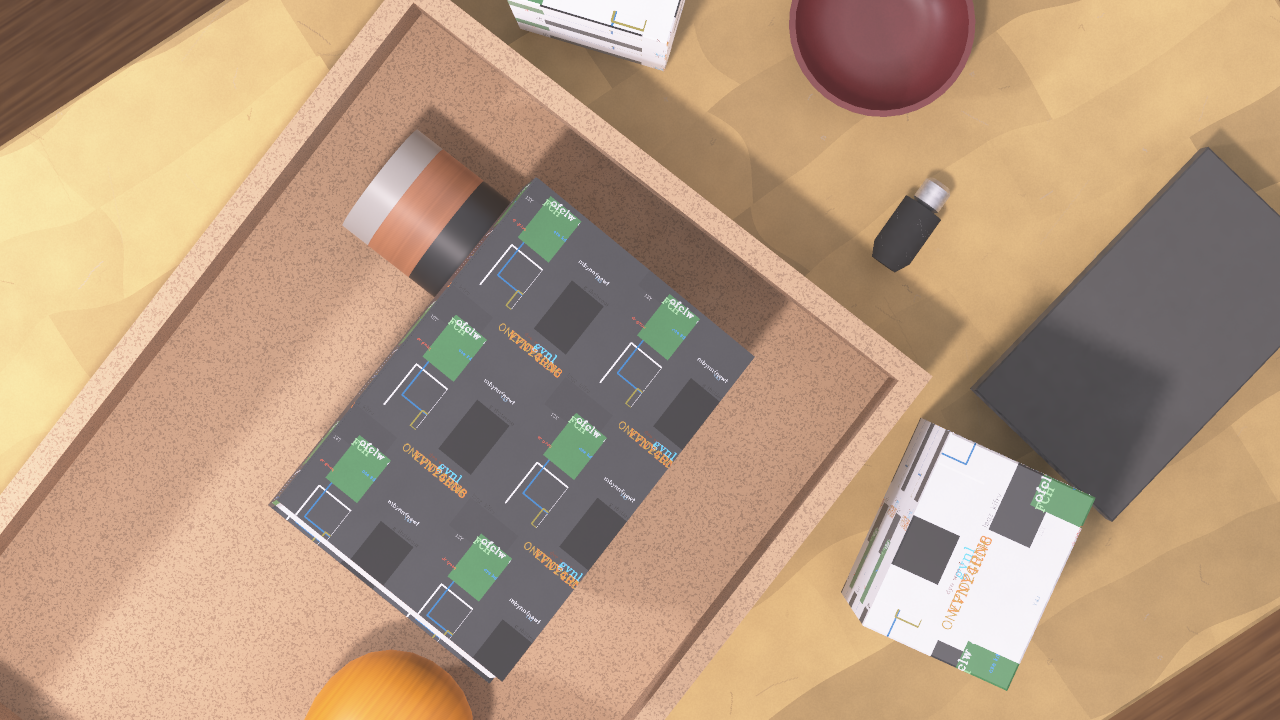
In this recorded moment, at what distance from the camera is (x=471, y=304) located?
1.769 m

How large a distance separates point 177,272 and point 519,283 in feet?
0.518

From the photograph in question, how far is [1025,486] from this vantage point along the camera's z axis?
5.554 feet

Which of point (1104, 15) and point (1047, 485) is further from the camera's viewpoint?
point (1104, 15)

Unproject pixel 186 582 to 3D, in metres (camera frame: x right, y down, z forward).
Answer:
(-0.214, 0.105, 1.876)

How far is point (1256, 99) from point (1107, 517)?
0.210 m

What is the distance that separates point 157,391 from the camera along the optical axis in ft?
6.150

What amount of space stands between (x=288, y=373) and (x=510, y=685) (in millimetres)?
180

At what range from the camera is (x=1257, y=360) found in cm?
184.9

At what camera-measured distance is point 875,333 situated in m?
1.802

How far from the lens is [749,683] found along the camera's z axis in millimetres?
1880

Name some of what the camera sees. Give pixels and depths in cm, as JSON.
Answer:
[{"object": "book", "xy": [512, 431], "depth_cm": 176.7}, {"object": "box", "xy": [1147, 337], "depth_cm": 184.9}]

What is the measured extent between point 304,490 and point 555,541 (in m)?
0.114

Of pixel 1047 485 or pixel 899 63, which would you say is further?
pixel 899 63

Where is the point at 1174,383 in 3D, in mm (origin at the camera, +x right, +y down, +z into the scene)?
(248, 11, 1849)

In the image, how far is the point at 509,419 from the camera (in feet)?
5.799

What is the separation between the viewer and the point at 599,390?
1777 millimetres
